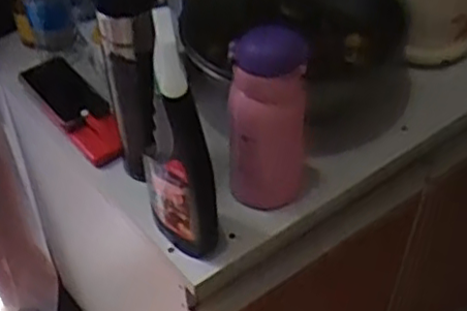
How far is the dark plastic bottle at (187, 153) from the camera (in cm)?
66.4
